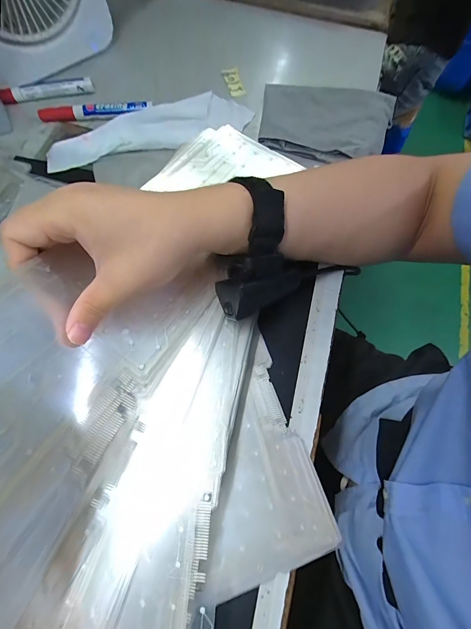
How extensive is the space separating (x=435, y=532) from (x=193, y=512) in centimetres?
22.1

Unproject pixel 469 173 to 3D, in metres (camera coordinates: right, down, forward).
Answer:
(0.190, -0.114, 0.245)

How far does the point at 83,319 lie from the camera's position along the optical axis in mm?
200

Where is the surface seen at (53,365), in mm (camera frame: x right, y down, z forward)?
(-116, 33, 193)

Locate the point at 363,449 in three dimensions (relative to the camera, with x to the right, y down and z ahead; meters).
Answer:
(0.170, 0.179, 0.399)

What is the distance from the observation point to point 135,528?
0.20m

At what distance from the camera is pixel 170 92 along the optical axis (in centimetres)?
42.9

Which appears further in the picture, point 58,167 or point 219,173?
point 58,167

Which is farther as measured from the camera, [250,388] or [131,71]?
[131,71]

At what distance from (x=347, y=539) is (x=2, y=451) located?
380mm

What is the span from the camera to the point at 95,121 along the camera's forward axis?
0.39 meters

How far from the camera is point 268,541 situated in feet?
0.71

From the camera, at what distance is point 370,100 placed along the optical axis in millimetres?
435

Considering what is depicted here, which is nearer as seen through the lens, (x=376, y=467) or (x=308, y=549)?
(x=308, y=549)

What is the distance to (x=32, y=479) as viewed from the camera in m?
0.17

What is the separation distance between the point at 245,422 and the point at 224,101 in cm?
40.9

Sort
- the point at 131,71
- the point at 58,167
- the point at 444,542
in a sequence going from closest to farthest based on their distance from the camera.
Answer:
1. the point at 444,542
2. the point at 58,167
3. the point at 131,71

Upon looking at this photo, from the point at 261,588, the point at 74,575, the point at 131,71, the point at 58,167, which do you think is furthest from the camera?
the point at 131,71

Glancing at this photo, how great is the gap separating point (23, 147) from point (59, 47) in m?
0.16

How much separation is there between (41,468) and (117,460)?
4.7cm

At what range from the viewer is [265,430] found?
0.24 meters

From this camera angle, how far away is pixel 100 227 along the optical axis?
7.04 inches

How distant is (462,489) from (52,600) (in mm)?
323
